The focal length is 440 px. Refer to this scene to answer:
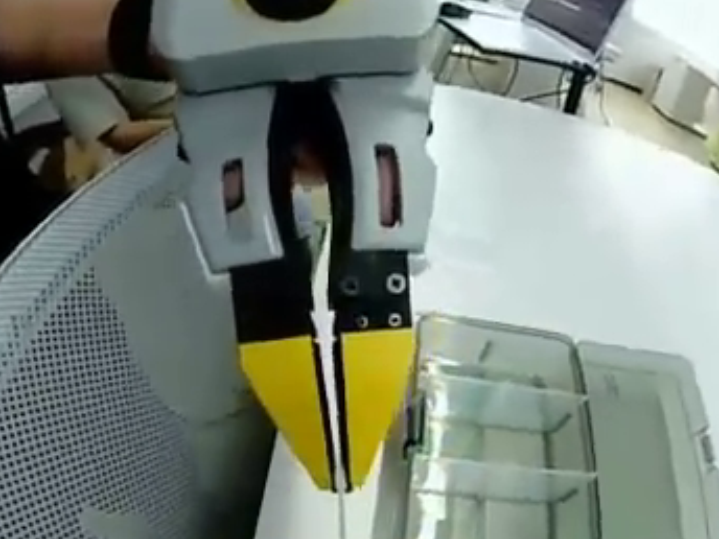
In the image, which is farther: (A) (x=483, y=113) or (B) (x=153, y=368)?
(A) (x=483, y=113)

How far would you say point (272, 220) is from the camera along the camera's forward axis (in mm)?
122

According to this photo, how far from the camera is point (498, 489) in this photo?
9.59 inches

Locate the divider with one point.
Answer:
(343, 527)

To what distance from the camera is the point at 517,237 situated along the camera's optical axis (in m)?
0.447

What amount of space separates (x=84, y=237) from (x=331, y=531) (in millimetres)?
215

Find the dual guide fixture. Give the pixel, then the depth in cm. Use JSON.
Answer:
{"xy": [557, 454], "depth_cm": 26.2}

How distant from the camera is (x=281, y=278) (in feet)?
0.392

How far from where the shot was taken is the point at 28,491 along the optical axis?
0.135 metres

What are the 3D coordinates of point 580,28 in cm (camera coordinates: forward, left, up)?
(75.8, -46.6, 54.0)

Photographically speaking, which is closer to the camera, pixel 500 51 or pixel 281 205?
pixel 281 205

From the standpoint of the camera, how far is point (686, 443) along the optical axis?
0.242 meters

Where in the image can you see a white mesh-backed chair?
(44,475)

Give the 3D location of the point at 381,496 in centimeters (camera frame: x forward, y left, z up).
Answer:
(24.2, -1.5, -13.6)

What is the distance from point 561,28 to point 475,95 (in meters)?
0.334

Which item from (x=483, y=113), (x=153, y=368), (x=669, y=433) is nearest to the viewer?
(x=153, y=368)

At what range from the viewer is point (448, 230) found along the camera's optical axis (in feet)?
1.448

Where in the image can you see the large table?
(713, 266)

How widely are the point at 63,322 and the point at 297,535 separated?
0.579ft

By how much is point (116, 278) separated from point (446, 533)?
9.52 inches

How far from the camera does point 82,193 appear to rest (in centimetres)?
19.9
